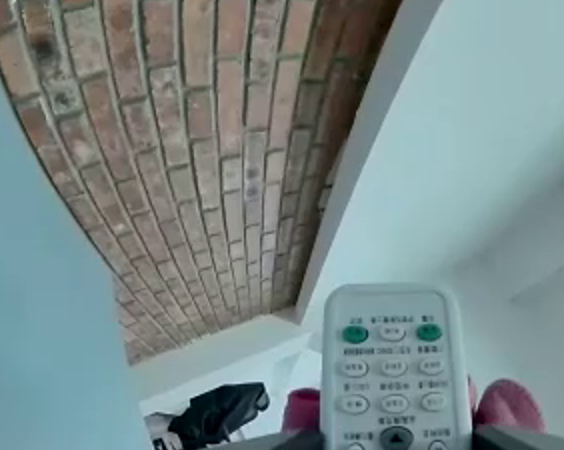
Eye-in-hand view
Operator: How much more depth does point (515, 263) have than point (485, 119) (m)?
Robot: By about 1.244 meters.
Operator: Which is more close to camera, point (227, 115) or point (155, 355)?
Robot: Point (227, 115) is the nearer one.
Operator: Can you tell how far point (405, 129) is from the camera (m)?
Robot: Roughly 0.642 meters.
Operator: Which is nearer to the camera, would you say: point (363, 305) or point (515, 295)?
Robot: Point (363, 305) is closer.
Operator: Please determine how far apart point (515, 295) and point (155, 355) are. Give it in m.
Robot: roughly 2.657 meters
Operator: How far is point (363, 305) to point (515, 263) (m)?
Robot: Just about 2.583 meters.
Operator: I need the actual distance from point (485, 119) to point (405, 129), not the on-screen one. Give it in m.
Robot: Roughly 0.270 meters in a straight line.
